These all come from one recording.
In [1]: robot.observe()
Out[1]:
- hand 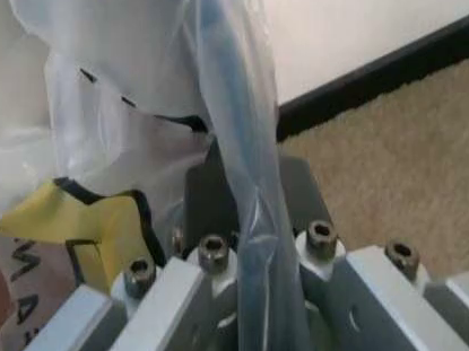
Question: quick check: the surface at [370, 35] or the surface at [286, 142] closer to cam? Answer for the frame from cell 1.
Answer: The surface at [370, 35] is nearer.

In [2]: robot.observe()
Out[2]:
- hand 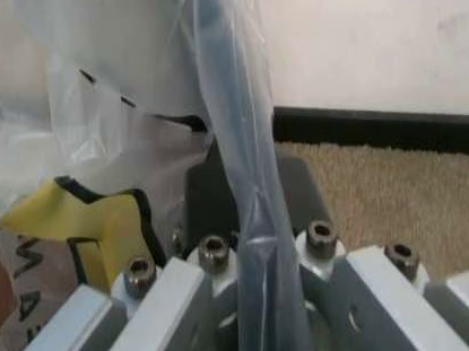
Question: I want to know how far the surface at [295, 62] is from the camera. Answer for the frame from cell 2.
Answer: Somewhere near 46.0 centimeters.

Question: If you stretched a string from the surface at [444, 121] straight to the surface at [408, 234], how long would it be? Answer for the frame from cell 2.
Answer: approx 12.3 centimeters

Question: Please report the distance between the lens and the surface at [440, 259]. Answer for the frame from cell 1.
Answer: 41.1 centimeters, roughly.

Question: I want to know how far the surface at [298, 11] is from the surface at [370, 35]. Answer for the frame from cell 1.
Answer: About 10.1 centimeters, straight-line.

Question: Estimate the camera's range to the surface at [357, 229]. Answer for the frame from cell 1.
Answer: The surface at [357, 229] sits about 45.7 centimeters away.

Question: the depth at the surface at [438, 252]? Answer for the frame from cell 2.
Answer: It's 46.2 centimeters away.

